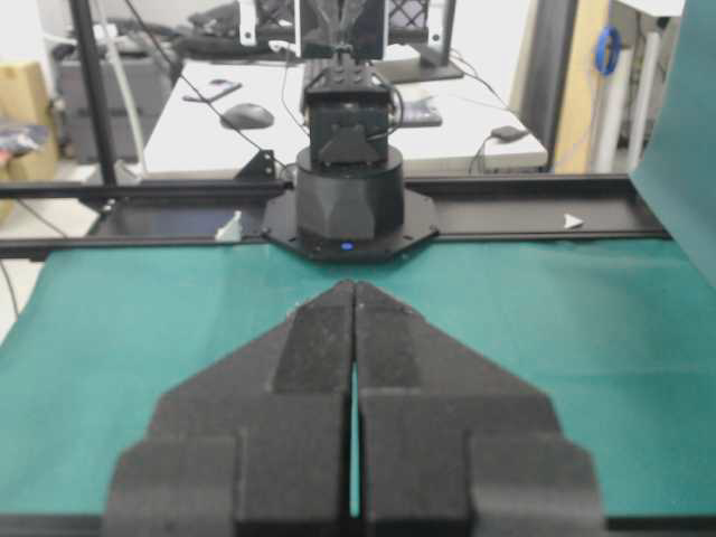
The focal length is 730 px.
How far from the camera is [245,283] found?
75.7 cm

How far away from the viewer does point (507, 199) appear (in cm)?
94.9

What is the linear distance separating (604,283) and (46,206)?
0.713m

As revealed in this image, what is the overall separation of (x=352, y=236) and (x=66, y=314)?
0.993ft

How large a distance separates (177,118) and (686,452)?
1.010m

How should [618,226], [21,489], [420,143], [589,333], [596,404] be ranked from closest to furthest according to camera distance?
[21,489] < [596,404] < [589,333] < [618,226] < [420,143]

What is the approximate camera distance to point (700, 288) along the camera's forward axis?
74.4 cm

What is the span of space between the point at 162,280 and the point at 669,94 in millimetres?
599

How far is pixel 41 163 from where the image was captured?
298.1 centimetres

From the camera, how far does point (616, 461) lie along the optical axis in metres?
0.531

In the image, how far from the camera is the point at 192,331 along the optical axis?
2.232 feet

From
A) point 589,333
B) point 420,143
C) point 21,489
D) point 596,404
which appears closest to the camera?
point 21,489

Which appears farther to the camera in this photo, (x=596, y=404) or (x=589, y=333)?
(x=589, y=333)

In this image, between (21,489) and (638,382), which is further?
(638,382)

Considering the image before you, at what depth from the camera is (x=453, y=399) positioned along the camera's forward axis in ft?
0.298

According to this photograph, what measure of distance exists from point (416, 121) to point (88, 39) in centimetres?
55.1

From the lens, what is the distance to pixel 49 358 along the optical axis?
0.646m

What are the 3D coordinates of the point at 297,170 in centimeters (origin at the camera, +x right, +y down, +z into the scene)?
(-6.1, -11.8, 78.9)

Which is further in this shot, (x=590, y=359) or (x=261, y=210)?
(x=261, y=210)

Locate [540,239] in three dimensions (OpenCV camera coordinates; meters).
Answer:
(0.217, -0.045, 0.841)

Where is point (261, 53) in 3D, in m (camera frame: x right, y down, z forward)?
(-0.213, -0.521, 1.677)

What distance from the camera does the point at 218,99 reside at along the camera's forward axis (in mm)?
1372

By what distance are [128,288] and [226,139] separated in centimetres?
48.5
